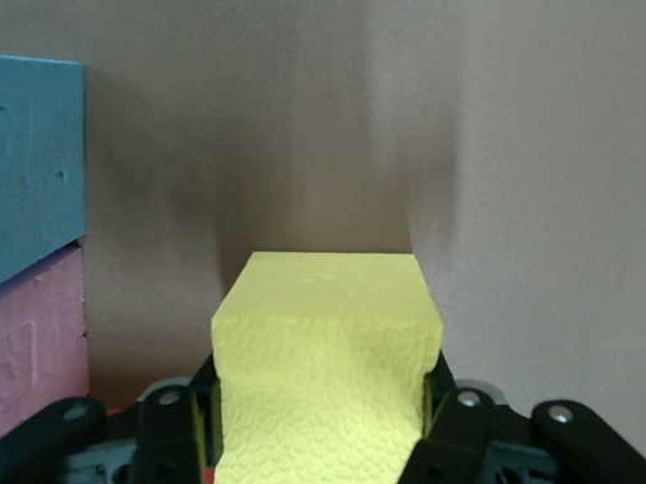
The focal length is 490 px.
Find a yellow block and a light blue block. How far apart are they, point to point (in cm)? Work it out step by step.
Yellow block: at (327, 338), depth ~ 13.0 cm
Light blue block: at (19, 106), depth ~ 13.3 cm
Offset across the image ~ 10.6 cm
Depth offset = 13.3 - 13.0 = 0.3 cm
Straight-line distance = sqrt(offset across the image**2 + depth offset**2) = sqrt(10.6**2 + 0.3**2) = 10.6 cm
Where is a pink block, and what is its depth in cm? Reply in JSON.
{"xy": [19, 338], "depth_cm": 14.4}
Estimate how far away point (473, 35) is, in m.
0.17
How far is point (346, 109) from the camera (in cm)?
17.2
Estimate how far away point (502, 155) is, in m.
0.18
